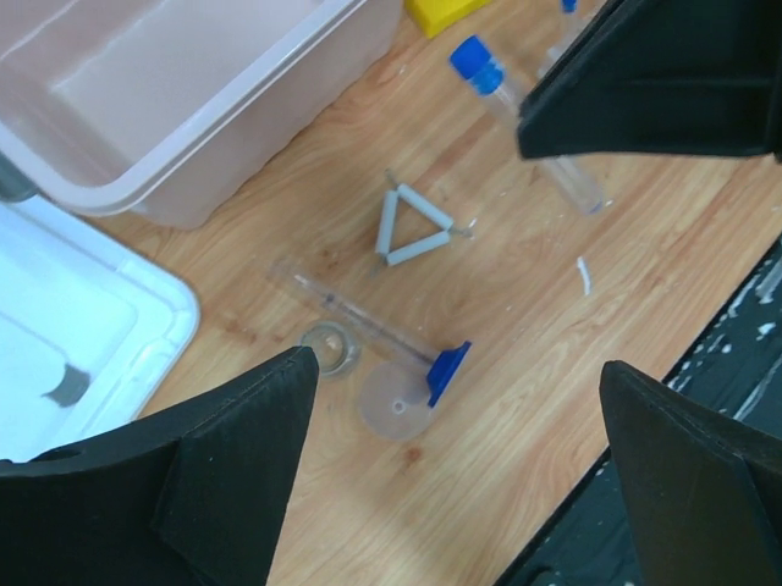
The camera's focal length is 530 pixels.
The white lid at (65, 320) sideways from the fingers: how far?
11.8in to the left.
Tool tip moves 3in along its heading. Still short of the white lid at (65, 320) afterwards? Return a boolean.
True
